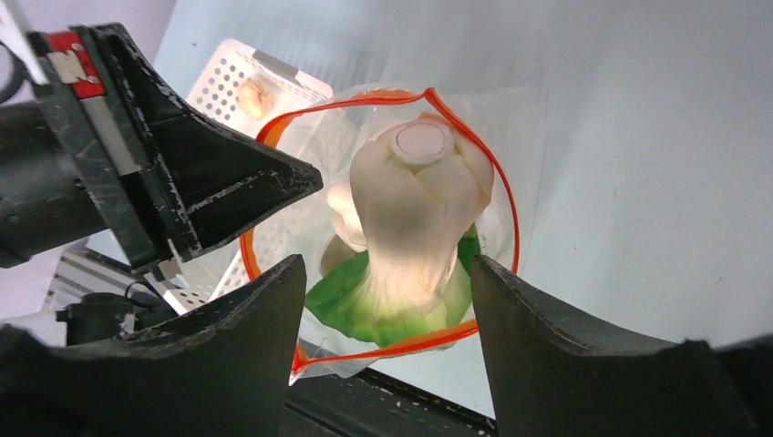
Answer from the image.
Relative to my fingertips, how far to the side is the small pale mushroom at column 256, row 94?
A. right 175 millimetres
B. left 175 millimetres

B

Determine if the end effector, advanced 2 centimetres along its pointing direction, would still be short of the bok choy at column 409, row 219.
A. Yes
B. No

A

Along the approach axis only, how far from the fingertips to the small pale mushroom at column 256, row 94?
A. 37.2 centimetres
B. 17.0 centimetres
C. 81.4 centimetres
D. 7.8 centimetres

A

